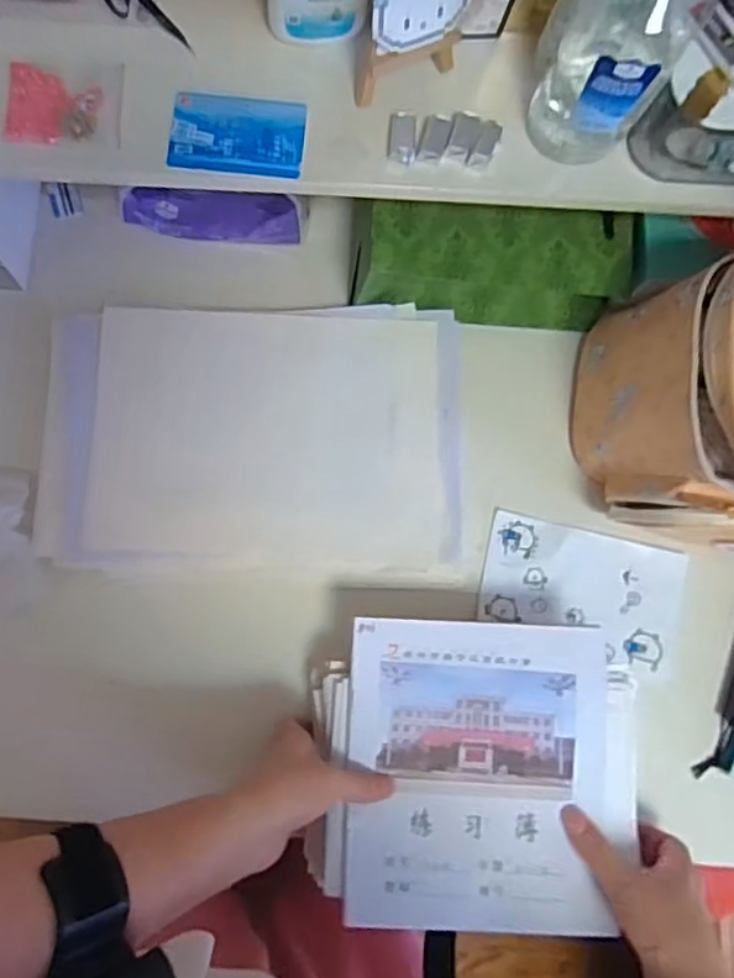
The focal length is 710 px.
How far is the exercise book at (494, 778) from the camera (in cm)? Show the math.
Edges: (478, 622), (478, 933)
Real span ≈ 20.3 cm
Span in the image = 933 − 622 = 311 px
Depth = focal length × real span / span in the image = 710 × 20.3 / 311 = 46.3 cm
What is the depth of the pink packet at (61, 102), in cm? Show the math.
Edges: (6, 103), (121, 103)
Real span ≈ 7.5 cm
Span in the image = 121 − 6 = 115 px
Depth = focal length × real span / span in the image = 710 × 7.5 / 115 = 46.3 cm
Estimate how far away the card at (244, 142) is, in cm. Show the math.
Edges: (169, 130), (305, 144)
Real span ≈ 8.8 cm
Span in the image = √((305 − 169)² + (144 − 130)²) = 137 px
Depth = focal length × real span / span in the image = 710 × 8.8 / 137 = 45.6 cm
